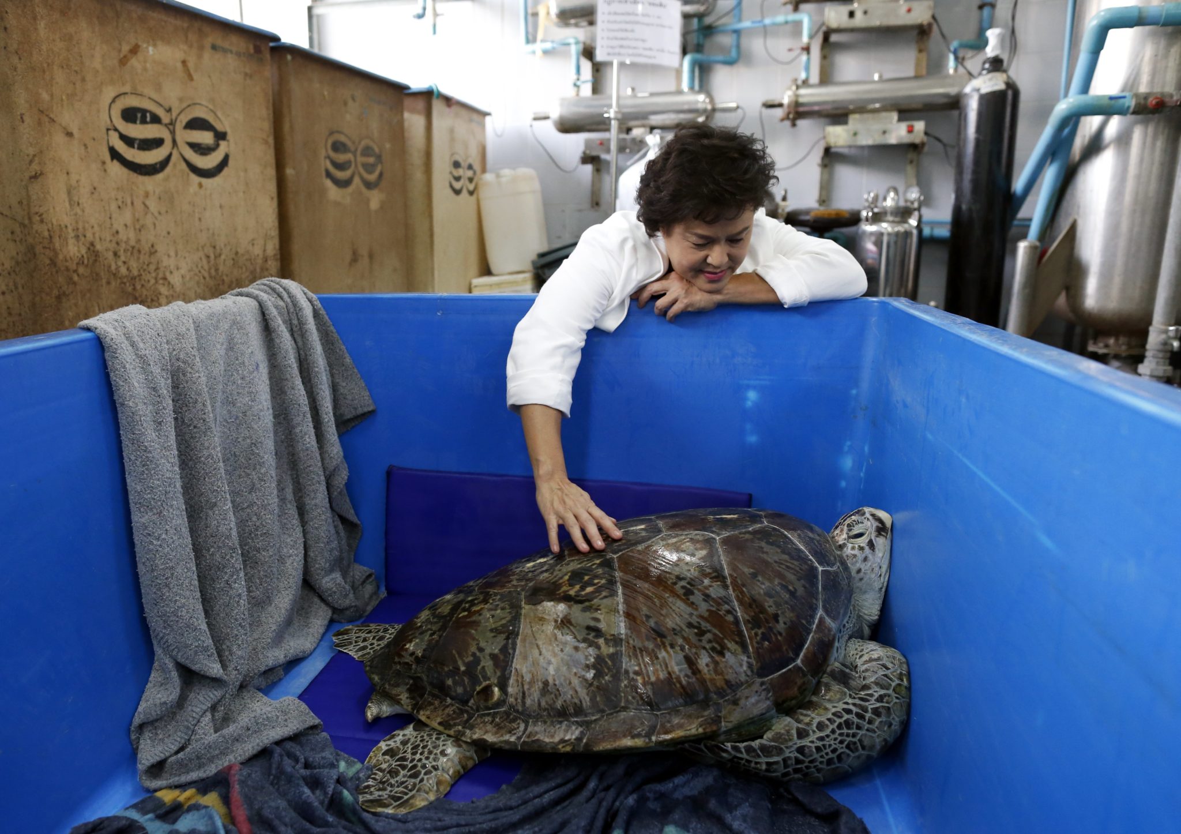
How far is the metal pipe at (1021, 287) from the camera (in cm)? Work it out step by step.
Edges: (1030, 239), (1016, 334)
Real span ~ 33.3 cm
Apparent span = sqrt((1030 - 1016)**2 + (334 - 239)**2) = 96 px
Focal length ~ 710 px
Depth = focal length * real span / apparent span = 710 * 33.3 / 96 = 246.3 cm
